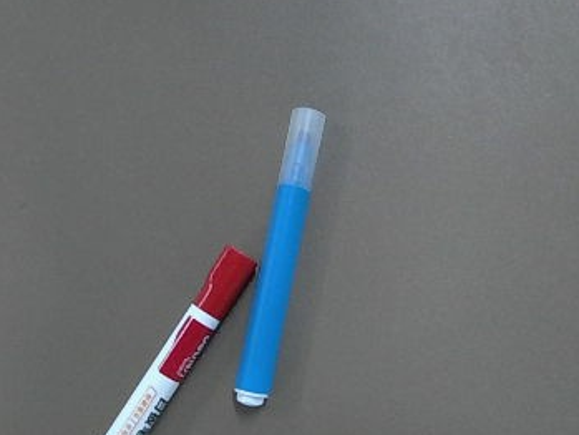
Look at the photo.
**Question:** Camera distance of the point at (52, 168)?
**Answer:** 36.1 centimetres from the camera.

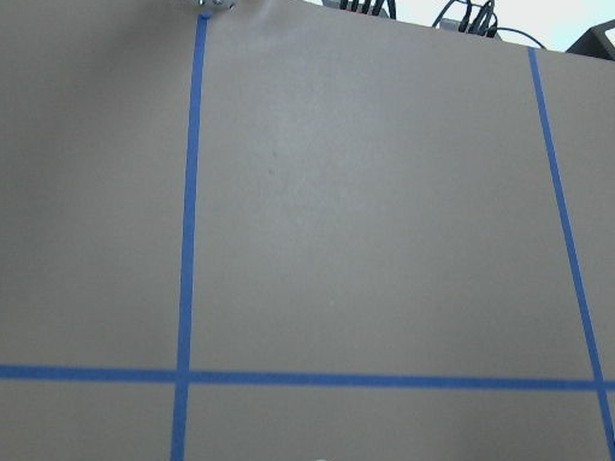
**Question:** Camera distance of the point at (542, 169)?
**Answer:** 62.4 centimetres from the camera.

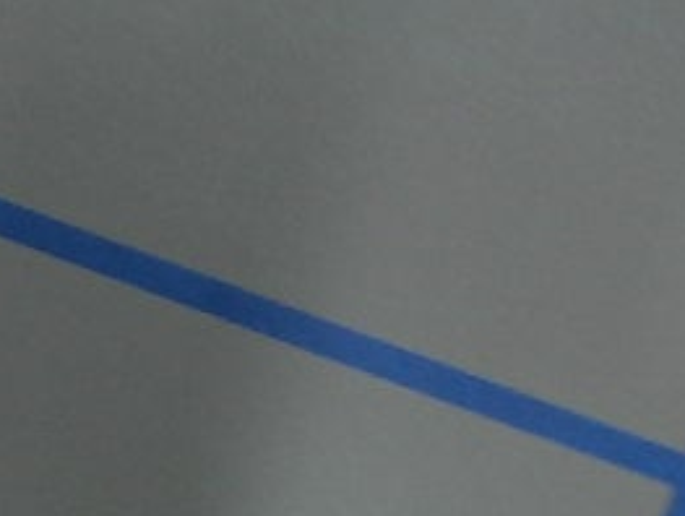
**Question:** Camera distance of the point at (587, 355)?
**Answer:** 35.2 centimetres from the camera.

